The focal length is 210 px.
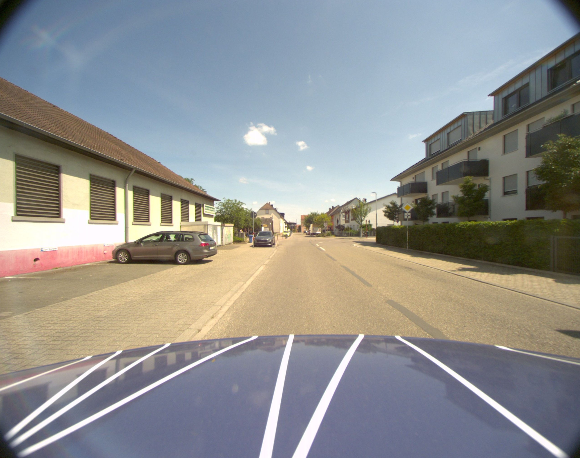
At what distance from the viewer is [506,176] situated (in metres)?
13.4

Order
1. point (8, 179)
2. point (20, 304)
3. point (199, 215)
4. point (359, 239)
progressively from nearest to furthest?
point (20, 304)
point (8, 179)
point (199, 215)
point (359, 239)

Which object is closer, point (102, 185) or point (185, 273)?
point (185, 273)

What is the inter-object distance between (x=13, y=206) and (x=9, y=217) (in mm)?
363

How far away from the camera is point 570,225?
6.79 meters

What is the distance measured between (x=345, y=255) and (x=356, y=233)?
29692 mm

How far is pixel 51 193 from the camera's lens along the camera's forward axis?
8003 mm

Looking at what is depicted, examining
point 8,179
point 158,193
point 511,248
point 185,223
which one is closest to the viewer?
point 8,179

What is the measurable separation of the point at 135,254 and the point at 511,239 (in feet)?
51.5

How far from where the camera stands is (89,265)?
30.1 ft

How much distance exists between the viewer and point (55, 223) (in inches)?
314

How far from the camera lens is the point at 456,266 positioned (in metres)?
8.84

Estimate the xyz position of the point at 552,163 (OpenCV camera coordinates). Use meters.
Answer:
(9.71, -2.43, 7.56)

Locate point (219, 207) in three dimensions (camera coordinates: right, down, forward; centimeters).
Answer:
(-1009, -310, 2983)

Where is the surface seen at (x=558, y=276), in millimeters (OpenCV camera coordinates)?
(8701, 1552, 6557)

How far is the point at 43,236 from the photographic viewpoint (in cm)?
760

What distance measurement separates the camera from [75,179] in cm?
871

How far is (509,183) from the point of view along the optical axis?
43.5 feet

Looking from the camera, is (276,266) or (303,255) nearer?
(276,266)

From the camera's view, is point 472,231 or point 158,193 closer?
point 472,231

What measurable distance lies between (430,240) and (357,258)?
5.86 m

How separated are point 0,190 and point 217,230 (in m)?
12.0

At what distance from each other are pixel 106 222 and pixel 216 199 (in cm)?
1236
